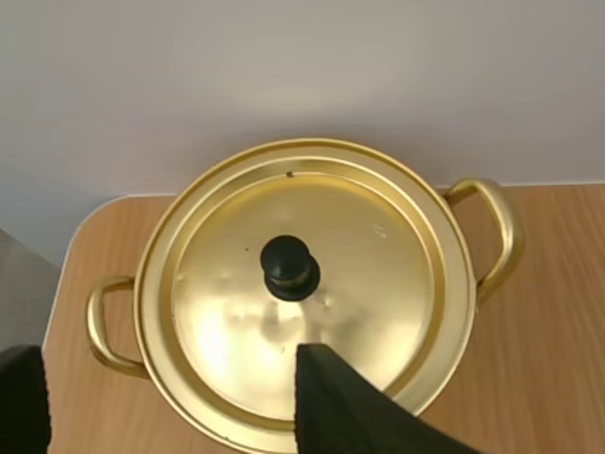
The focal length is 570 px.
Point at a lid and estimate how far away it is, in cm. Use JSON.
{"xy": [363, 262], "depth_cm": 28.3}
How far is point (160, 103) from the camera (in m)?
0.328
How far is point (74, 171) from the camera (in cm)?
41.5
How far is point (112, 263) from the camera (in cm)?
41.1
